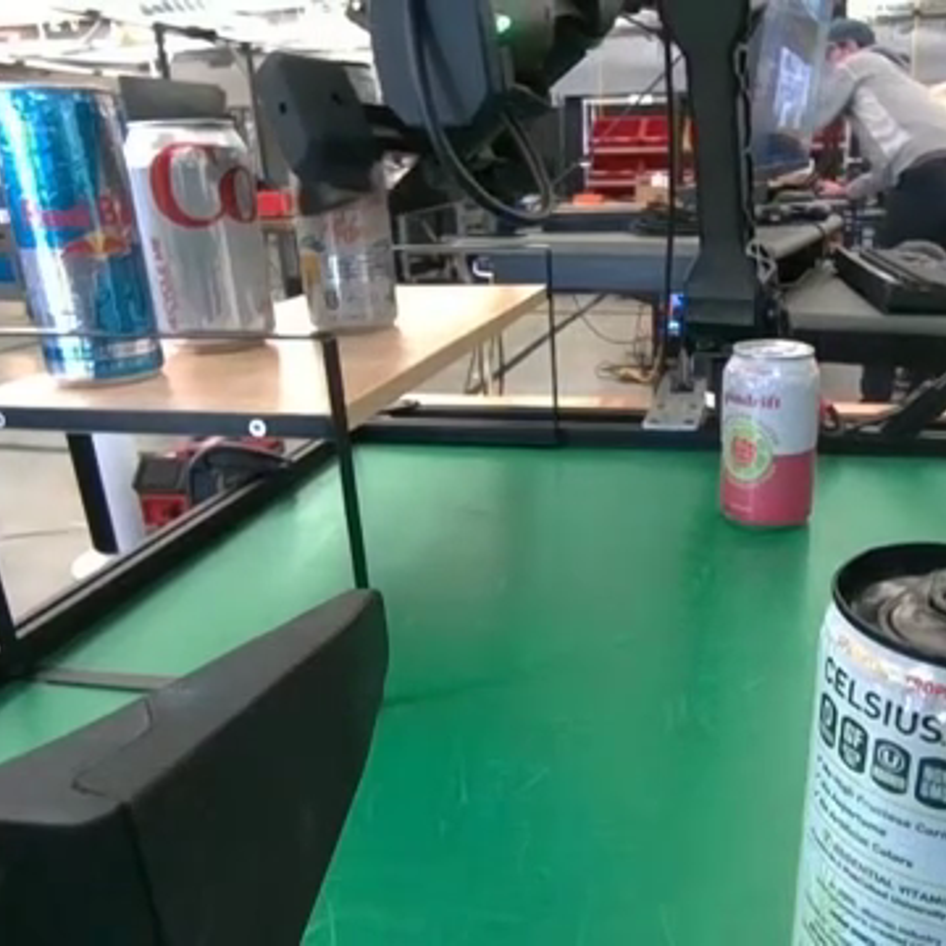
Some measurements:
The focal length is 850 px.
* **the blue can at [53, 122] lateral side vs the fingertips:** left
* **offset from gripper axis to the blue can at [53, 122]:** 24.6 cm left, 7.6 cm up
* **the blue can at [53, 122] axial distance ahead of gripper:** 29.4 cm
